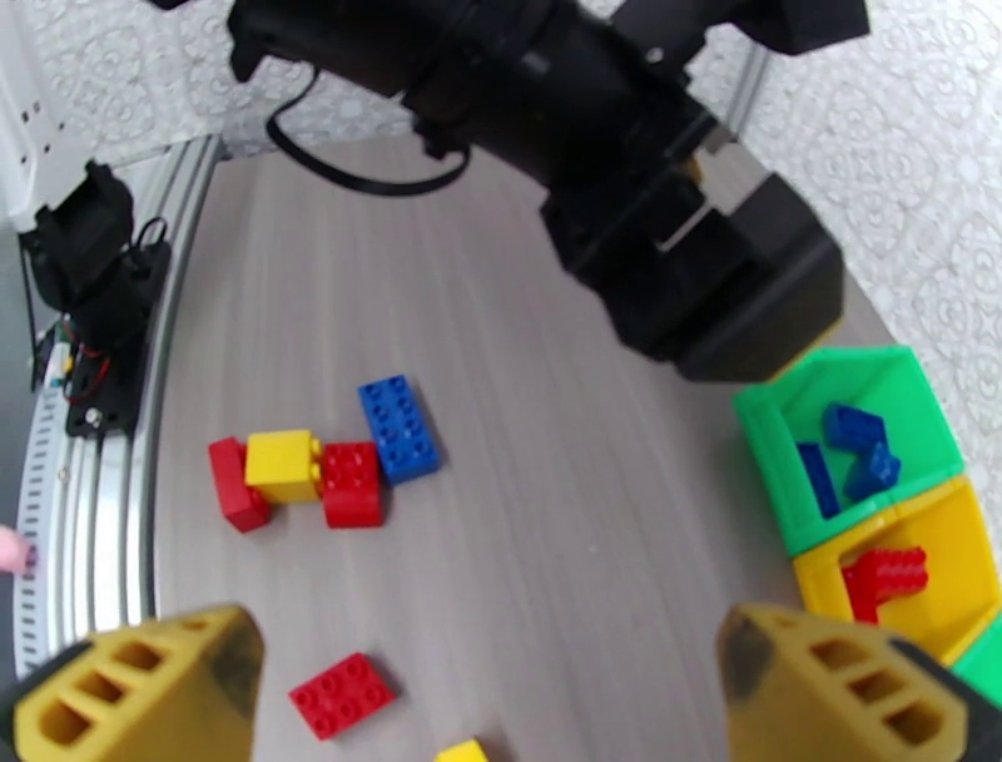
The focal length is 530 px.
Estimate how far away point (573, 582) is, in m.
0.286
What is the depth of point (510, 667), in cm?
25.5
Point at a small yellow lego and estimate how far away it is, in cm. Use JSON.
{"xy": [283, 459], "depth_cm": 27.4}
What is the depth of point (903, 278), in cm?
44.8
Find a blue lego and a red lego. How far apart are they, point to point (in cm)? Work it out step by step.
Blue lego: pixel (408, 456), depth ≈ 29.8 cm
Red lego: pixel (350, 692), depth ≈ 22.1 cm
Gap in the image plane ≈ 11.5 cm
Depth gap = 29.8 - 22.1 = 7.7 cm
Straight-line distance = sqrt(gap in the image plane^2 + depth gap^2) = sqrt(11.5^2 + 7.7^2) = 13.8 cm
